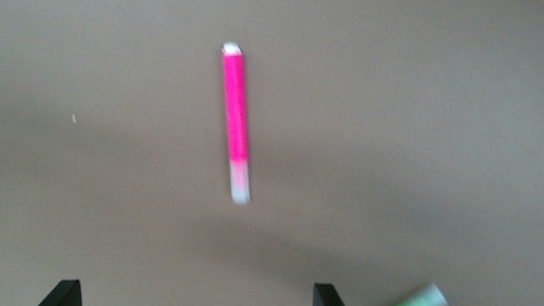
Operator: If a laser pointer's dot moved from the slim pink pen at 232,56 to the green pen at 426,302 on a screen displaying this picture, would it travel left or right?
Robot: right
Operator: To keep a tool well away from the green pen at 426,302, on which side of the slim pink pen at 232,56 should it wait, left or right in the image?
Robot: left
